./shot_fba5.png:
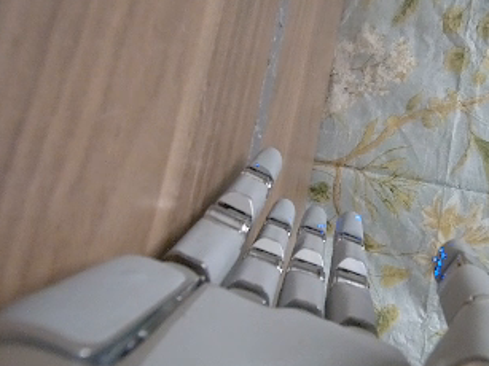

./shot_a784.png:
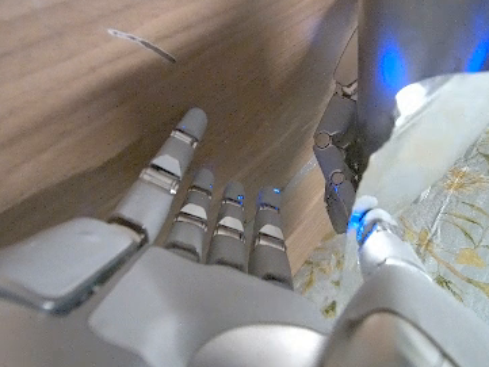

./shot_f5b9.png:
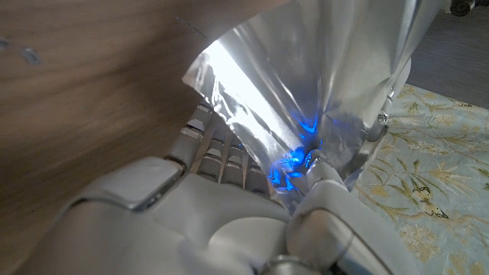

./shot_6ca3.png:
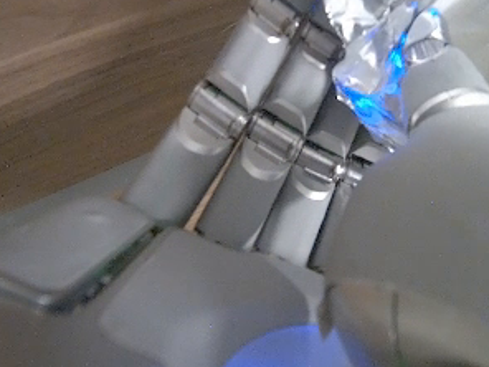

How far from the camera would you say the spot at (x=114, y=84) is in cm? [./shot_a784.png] It's roughly 13.9 centimetres from the lens.
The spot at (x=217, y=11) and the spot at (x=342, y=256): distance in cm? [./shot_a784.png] They're about 50.8 centimetres apart.
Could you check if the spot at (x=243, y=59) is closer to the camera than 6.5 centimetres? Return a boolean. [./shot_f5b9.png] false
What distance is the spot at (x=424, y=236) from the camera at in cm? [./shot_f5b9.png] Around 41.2 centimetres.
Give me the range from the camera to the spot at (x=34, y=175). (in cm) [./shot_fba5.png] I'd estimate 8.9 centimetres.
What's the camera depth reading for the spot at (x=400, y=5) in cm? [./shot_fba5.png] About 46.9 centimetres from the camera.
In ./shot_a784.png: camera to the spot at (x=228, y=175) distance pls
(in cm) Roughly 24.5 centimetres.
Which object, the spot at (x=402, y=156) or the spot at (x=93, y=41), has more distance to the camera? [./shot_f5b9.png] The spot at (x=402, y=156) is further away.
